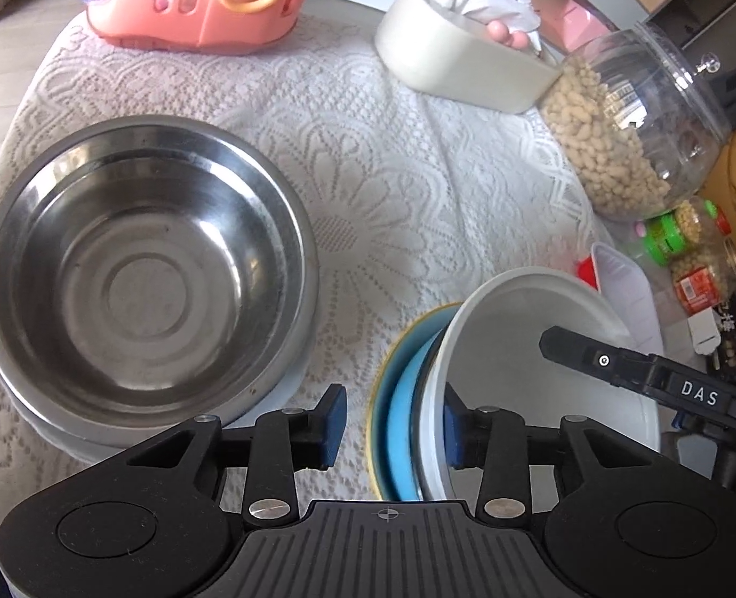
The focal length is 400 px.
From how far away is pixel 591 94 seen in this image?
408mm

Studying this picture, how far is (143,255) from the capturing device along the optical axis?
20.9cm

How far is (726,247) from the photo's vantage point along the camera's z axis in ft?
1.633

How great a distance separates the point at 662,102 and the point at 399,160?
0.369 meters

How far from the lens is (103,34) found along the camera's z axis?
236 mm

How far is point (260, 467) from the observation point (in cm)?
7.4

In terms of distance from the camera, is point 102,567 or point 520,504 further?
point 520,504

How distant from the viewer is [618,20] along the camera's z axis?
1.335 meters

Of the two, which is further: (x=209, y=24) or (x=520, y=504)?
(x=209, y=24)

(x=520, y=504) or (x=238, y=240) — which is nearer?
(x=520, y=504)

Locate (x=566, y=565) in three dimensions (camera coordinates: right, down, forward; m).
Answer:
(0.029, 0.039, 0.044)

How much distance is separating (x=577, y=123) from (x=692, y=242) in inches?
13.33

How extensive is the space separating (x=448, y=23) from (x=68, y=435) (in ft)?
1.427

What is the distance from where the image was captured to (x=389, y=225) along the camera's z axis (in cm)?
31.1

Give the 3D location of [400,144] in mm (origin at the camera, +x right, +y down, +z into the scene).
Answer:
(30, -146, 360)

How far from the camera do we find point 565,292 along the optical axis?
0.570ft

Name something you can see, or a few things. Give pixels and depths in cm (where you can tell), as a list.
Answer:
- blue dish (404, 423)
- cream tub (454, 62): 36.8 cm
- white plate (58, 441): 11.5 cm

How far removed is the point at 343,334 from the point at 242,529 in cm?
20.0
